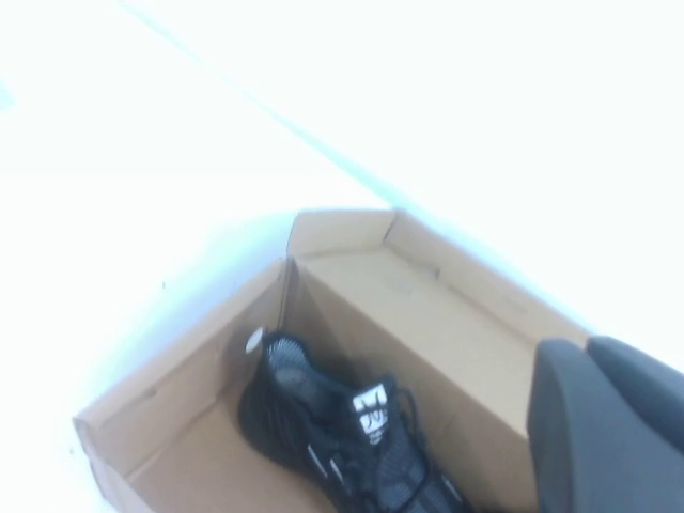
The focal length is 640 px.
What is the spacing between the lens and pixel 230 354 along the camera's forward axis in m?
0.532

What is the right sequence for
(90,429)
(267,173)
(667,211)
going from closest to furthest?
(90,429), (667,211), (267,173)

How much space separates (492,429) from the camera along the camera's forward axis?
481mm

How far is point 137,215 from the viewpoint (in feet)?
2.507

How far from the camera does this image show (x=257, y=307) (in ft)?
1.735

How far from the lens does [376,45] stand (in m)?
0.690

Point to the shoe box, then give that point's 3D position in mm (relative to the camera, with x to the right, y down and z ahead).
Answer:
(428,299), at (88, 33, 592)

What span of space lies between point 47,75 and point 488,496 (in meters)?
0.818

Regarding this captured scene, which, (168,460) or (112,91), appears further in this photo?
(112,91)

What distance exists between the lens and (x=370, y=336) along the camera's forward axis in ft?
1.742

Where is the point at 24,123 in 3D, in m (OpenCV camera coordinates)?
(-0.409, -0.186, 0.860)

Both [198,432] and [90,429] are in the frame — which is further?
[198,432]

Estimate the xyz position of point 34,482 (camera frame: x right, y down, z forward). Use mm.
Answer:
(-251, 184, 545)

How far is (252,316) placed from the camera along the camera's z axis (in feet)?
1.743

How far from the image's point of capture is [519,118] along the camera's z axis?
0.608m

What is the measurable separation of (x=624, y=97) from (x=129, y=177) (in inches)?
22.25

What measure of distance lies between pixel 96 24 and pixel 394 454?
2.881ft

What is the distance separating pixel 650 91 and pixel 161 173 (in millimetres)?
559
